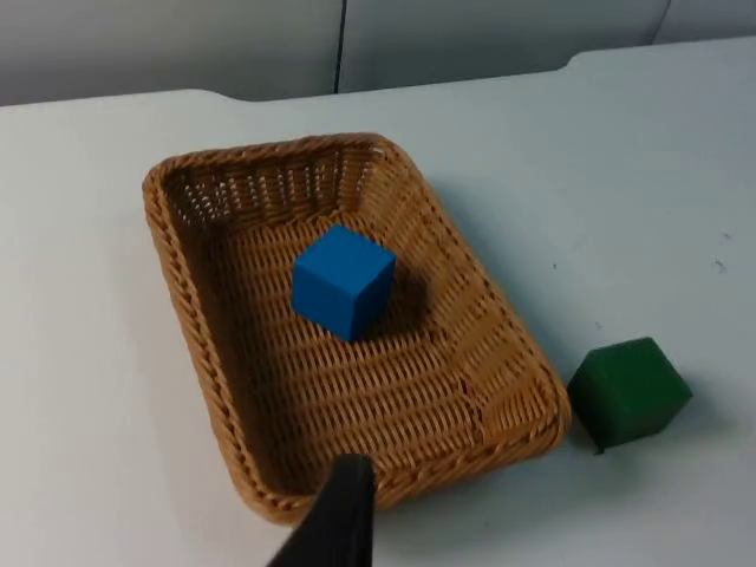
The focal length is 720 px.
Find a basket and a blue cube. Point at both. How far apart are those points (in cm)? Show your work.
Basket: pixel (207, 320), depth ≈ 44.5 cm
Blue cube: pixel (344, 282), depth ≈ 47.2 cm
Gap across the image ≈ 8.6 cm
Depth gap = 47.2 - 44.5 = 2.7 cm
Total distance = sqrt(gap across the image^2 + depth gap^2) = sqrt(8.6^2 + 2.7^2) = 9.0 cm
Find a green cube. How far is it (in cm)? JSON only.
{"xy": [629, 393], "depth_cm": 45.8}
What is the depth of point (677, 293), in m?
0.595
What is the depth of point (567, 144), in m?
0.712
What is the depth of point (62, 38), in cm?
66.2
